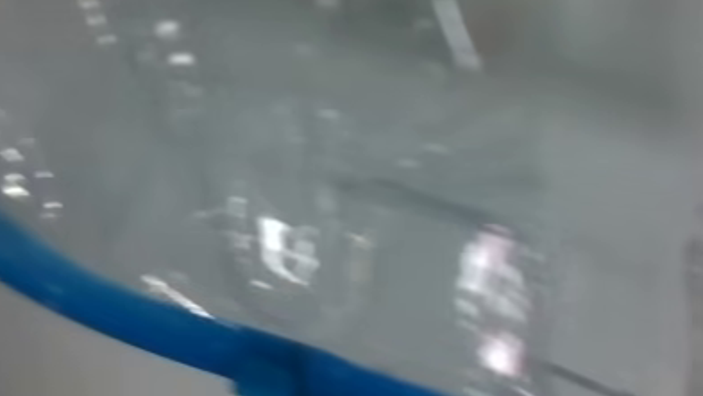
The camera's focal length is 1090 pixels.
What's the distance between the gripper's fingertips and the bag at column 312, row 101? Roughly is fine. 5 inches
